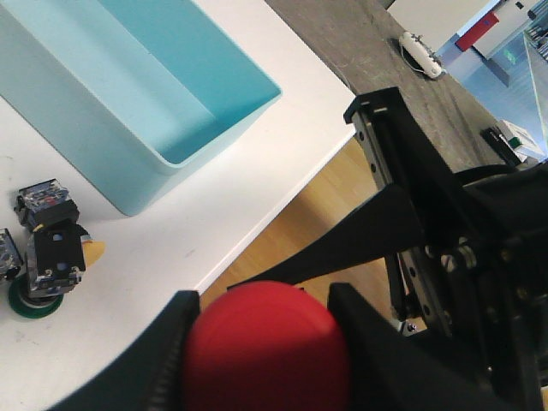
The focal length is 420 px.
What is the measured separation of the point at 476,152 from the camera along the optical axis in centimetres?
97.7

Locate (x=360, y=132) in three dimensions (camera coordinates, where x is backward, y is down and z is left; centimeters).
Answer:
(-20.2, -2.6, -4.1)

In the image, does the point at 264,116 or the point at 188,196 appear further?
the point at 264,116

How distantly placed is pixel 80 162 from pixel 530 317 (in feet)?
1.187

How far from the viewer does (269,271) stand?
7.12 inches

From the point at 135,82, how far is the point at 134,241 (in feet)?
0.660

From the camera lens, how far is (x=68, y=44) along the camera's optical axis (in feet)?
1.524

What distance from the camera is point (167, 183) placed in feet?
1.201

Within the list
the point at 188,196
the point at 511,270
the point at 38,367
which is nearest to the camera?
the point at 511,270

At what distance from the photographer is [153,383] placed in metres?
0.066

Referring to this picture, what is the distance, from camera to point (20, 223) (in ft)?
1.108

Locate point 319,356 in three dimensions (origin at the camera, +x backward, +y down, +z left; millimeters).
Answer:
(-84, 34, -9)

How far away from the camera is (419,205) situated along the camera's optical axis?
181 millimetres

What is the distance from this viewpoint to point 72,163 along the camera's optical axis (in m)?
0.391

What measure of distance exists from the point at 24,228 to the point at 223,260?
0.177m

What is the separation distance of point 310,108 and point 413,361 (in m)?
0.623

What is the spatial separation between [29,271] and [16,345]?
2.60 inches

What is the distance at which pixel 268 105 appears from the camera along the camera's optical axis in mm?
471

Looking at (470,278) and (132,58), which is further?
(132,58)

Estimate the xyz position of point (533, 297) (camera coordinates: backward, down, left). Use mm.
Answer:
(-149, 39, -91)

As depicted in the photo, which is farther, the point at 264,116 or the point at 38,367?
the point at 264,116

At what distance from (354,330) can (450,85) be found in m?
1.208

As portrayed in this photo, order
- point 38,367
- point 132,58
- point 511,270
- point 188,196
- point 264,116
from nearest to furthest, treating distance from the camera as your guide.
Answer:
point 511,270 < point 38,367 < point 188,196 < point 132,58 < point 264,116
